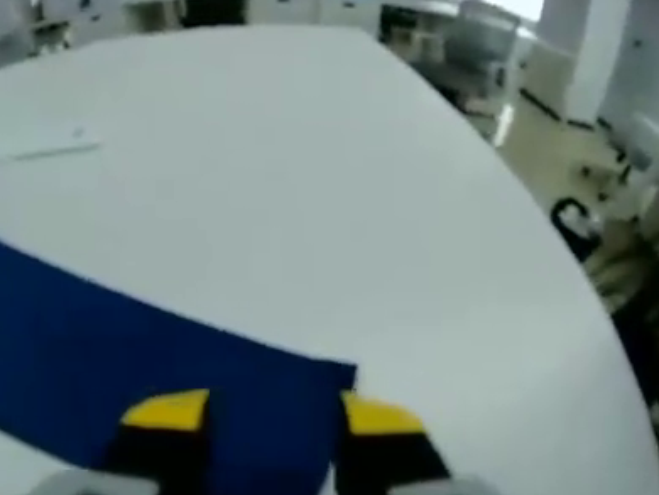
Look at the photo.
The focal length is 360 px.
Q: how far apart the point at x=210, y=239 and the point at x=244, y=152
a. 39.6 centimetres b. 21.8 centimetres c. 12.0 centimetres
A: c.
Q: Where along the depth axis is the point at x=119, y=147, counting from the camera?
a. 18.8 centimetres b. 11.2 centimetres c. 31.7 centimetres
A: c.
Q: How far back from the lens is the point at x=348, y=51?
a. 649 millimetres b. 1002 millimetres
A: a.
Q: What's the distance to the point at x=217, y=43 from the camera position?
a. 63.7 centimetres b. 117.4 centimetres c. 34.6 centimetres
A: a.
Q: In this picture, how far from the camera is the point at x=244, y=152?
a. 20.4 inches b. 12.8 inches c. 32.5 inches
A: b.
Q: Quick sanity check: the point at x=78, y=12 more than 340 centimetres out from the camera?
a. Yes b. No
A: b.
